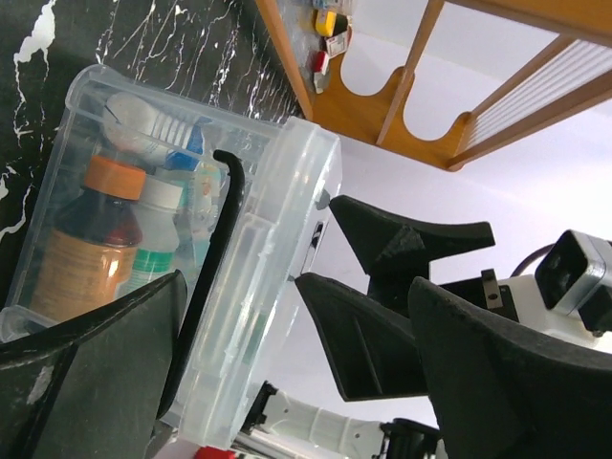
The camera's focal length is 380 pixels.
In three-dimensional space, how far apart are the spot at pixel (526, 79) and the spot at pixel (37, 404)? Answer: The distance is about 52.7 centimeters.
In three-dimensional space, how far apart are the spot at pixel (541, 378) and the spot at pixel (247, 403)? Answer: The distance is about 14.3 centimeters.
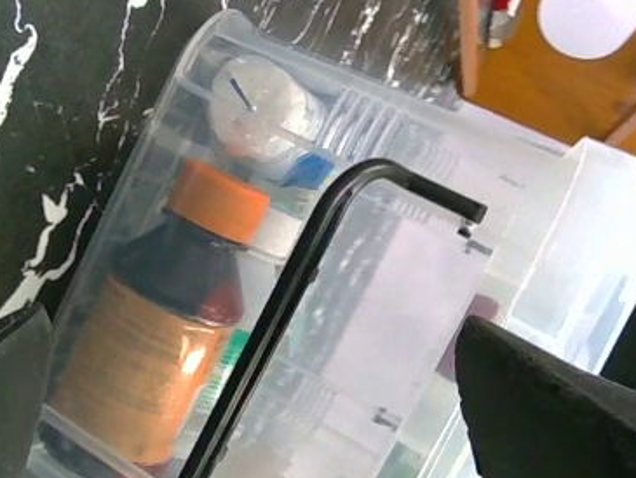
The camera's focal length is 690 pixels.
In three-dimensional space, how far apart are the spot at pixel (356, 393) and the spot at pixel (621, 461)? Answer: The distance is about 9.2 centimeters.
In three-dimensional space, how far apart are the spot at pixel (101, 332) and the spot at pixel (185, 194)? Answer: The distance is about 4.7 centimeters.
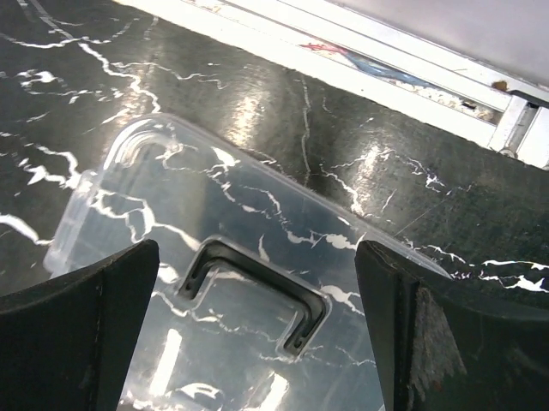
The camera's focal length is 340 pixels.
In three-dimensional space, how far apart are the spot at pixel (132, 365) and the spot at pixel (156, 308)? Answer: The distance is about 4.7 centimeters.
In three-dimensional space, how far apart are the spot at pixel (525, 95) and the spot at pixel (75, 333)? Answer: The distance is about 24.4 centimeters.
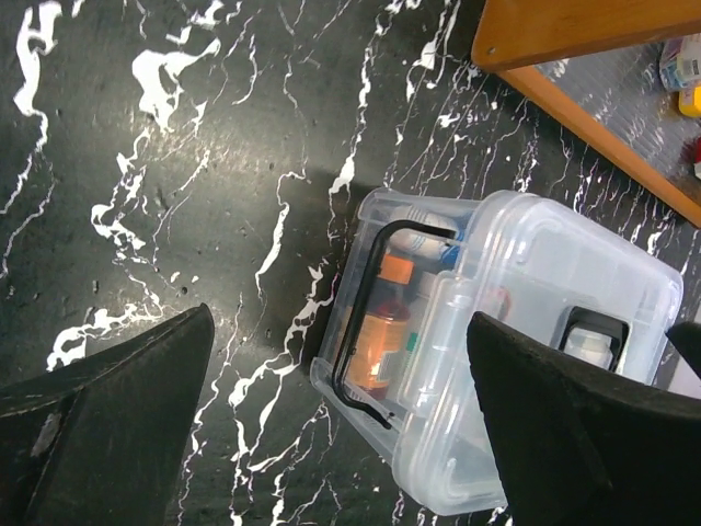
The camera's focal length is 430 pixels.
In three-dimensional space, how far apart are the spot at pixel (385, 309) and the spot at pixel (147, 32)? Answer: The distance is about 20.5 centimeters.
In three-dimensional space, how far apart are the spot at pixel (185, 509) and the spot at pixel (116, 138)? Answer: The distance is about 23.8 centimeters.
